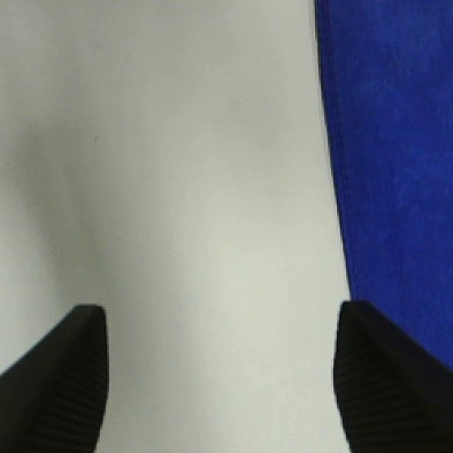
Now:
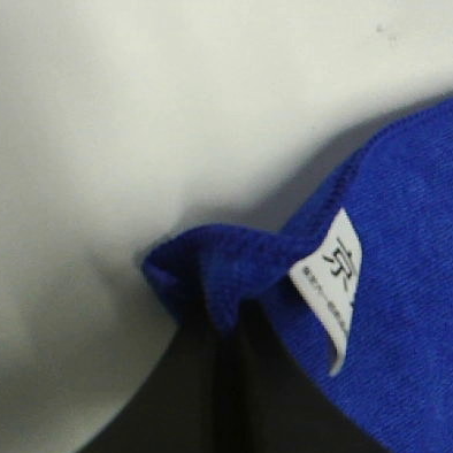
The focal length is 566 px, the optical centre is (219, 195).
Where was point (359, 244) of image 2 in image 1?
out of view
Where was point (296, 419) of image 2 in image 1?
on the gripper
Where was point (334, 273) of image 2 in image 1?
out of view
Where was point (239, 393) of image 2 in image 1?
on the gripper
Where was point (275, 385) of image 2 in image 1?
on the gripper
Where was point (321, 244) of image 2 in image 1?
out of view
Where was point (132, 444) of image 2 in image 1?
on the gripper
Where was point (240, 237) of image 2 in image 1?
out of view
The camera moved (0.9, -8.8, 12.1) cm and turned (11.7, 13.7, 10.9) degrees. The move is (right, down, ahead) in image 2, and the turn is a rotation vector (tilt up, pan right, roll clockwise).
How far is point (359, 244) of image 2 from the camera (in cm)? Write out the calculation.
In image 1: out of view, so can't triangulate
Depth ≈ 14.1 cm
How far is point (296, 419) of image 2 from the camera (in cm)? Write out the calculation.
In image 1: it moves with the camera, so can't triangulate
Depth ≈ 7.5 cm
